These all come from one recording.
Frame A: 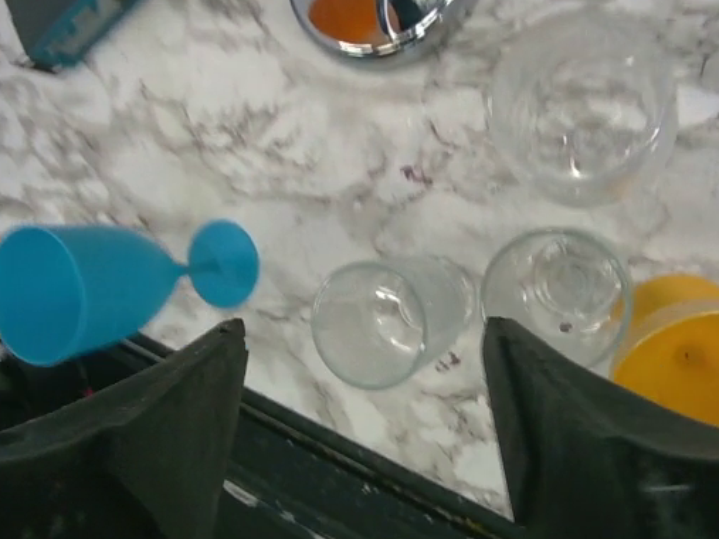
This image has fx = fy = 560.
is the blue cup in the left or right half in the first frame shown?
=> left
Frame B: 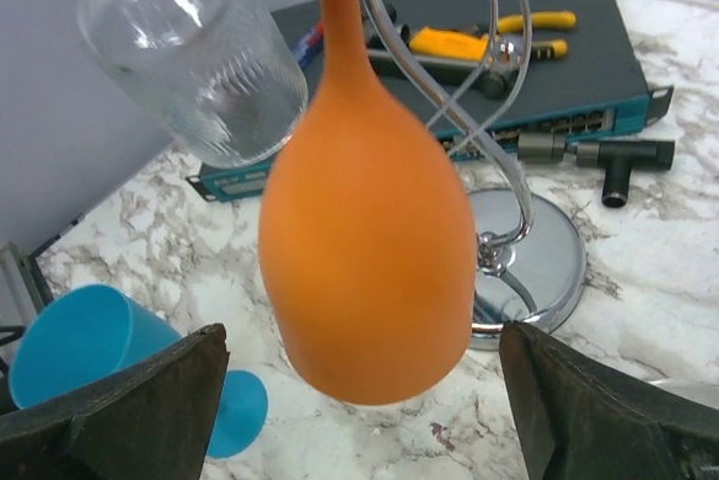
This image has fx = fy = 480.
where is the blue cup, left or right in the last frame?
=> left
